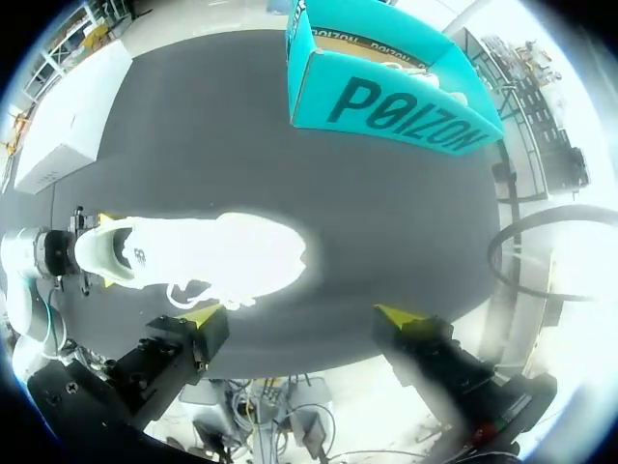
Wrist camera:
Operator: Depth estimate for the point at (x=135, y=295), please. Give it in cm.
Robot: 23.5 centimetres
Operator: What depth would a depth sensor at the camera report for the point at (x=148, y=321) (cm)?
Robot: 23.8 centimetres
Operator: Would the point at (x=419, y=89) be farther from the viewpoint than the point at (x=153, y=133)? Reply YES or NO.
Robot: NO
